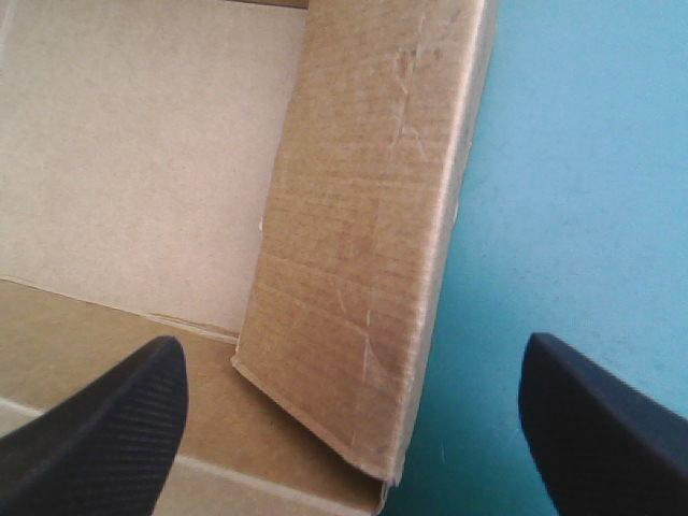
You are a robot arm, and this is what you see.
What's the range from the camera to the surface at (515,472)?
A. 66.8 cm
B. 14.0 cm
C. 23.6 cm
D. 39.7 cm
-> C
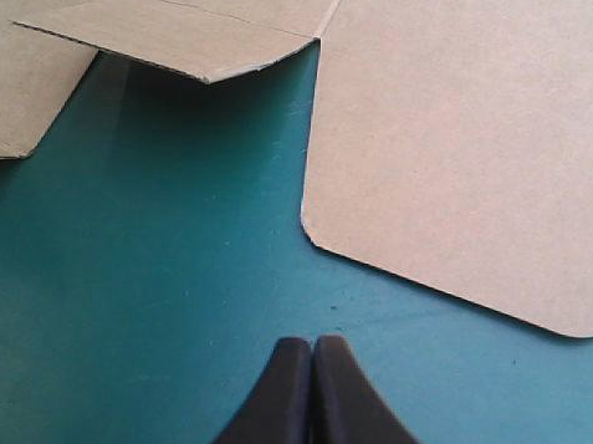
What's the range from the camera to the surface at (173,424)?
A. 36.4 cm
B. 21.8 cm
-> B
